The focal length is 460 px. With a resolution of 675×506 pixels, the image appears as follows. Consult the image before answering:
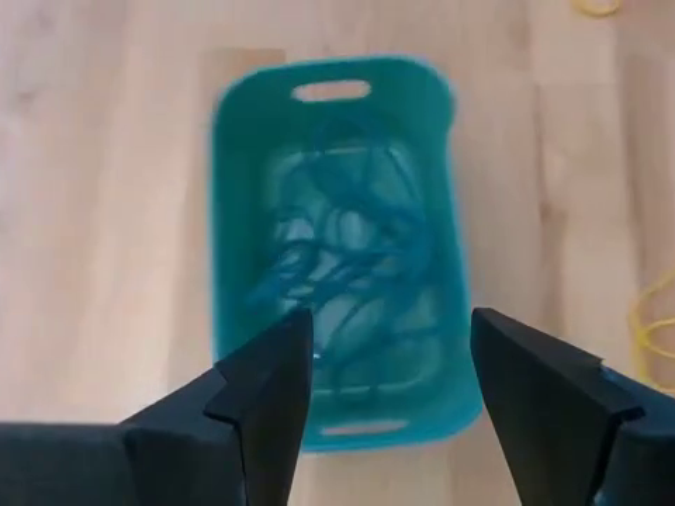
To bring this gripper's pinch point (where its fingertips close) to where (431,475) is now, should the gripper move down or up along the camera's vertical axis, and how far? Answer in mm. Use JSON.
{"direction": "down", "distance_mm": 84}

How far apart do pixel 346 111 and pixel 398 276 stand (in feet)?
0.278

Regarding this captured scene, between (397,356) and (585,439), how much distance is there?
0.517 ft

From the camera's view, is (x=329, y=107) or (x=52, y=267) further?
(x=52, y=267)

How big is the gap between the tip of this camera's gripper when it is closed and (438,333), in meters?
0.115

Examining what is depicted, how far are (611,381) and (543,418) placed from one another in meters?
0.012

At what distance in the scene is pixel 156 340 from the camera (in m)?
0.231

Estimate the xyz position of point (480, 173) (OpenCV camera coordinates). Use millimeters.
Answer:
(77, -43, 242)

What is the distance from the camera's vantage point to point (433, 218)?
22.2 centimetres

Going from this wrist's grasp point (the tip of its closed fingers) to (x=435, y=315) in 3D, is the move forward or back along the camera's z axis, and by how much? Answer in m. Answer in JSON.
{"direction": "forward", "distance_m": 0.110}

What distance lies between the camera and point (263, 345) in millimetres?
83

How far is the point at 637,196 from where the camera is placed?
23.5 centimetres

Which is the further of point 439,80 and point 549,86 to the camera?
point 549,86

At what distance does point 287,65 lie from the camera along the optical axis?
194mm

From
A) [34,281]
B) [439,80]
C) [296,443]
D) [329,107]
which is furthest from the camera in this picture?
[34,281]

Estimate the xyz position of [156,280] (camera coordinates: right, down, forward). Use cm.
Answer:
(-9.3, 1.4, 23.8)

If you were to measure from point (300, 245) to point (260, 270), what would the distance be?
0.024 meters

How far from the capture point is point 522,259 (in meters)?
0.231

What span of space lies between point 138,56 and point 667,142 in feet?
0.990

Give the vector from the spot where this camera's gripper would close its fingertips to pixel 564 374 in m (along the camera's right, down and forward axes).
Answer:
(0.022, -0.001, -0.039)

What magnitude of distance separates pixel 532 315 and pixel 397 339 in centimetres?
6.9

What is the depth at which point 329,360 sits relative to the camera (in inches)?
8.62

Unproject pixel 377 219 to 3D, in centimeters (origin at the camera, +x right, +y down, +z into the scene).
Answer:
(2.1, -1.7, 23.5)

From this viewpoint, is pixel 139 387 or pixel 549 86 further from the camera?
pixel 549 86

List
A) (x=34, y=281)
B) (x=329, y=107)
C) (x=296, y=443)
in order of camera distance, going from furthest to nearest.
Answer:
(x=34, y=281), (x=329, y=107), (x=296, y=443)

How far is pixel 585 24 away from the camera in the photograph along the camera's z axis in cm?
26.0

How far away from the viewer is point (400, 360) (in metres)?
0.218
